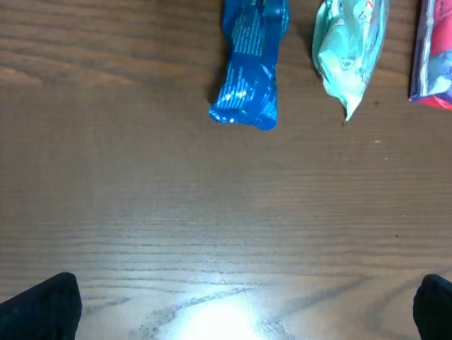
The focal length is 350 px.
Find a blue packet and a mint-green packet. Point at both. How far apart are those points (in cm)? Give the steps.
Blue packet: at (256, 17), depth: about 27.4 cm
Mint-green packet: at (354, 9), depth: about 27.8 cm
Offset across the image: about 7.9 cm
Depth offset = 27.8 - 27.4 = 0.4 cm
Straight-line distance = sqrt(offset across the image^2 + depth offset^2) = sqrt(7.9^2 + 0.4^2) = 7.9 cm
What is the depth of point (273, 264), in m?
0.316
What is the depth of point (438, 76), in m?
0.288
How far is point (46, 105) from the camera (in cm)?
28.1
